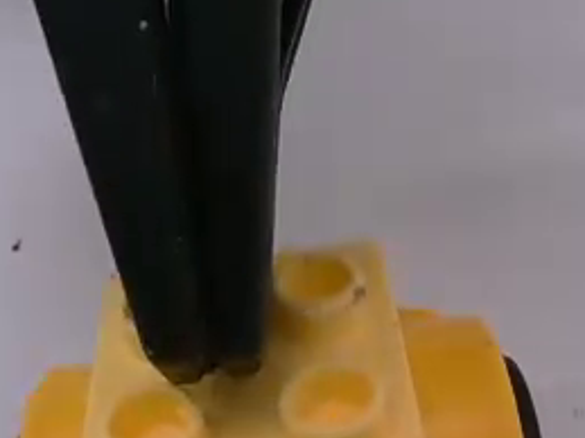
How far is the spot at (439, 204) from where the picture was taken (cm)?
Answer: 16.9 cm
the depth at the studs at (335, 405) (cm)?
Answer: 8.5 cm
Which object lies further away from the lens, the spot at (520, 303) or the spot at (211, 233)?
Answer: the spot at (520, 303)
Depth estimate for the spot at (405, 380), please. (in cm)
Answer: 8.7 cm
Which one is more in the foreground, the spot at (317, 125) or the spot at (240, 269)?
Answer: the spot at (240, 269)
